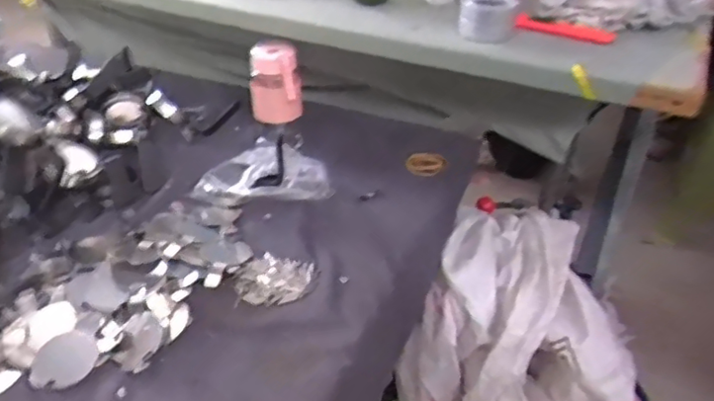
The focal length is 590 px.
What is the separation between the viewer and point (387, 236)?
68.0 centimetres

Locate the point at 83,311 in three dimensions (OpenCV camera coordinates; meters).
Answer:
(-0.265, 0.108, 0.571)

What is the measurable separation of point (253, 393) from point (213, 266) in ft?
0.57

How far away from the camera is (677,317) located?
120.3 centimetres

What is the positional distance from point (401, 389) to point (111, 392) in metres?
0.46

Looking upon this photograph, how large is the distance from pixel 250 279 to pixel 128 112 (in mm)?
371

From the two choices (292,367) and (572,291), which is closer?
(292,367)

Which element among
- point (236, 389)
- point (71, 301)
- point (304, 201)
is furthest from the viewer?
point (304, 201)

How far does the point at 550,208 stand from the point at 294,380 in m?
0.82

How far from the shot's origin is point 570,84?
2.104 feet

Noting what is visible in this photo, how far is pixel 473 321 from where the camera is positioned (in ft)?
2.55

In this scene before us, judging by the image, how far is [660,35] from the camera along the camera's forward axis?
2.487ft

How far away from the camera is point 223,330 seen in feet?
1.84

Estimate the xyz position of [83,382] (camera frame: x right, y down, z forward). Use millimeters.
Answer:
(-246, 164, 529)

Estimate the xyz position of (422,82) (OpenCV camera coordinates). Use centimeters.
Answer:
(8.8, -15.8, 79.0)

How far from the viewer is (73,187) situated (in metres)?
0.71

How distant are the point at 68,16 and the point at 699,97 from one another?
3.443 ft

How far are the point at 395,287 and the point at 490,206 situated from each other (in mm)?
532

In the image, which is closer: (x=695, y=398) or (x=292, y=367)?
(x=292, y=367)

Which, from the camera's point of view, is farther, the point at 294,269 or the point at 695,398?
the point at 695,398

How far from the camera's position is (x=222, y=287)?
61.4cm

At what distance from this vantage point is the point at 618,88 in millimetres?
617

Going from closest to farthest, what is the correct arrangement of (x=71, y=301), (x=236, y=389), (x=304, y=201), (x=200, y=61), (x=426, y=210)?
(x=236, y=389), (x=71, y=301), (x=304, y=201), (x=426, y=210), (x=200, y=61)
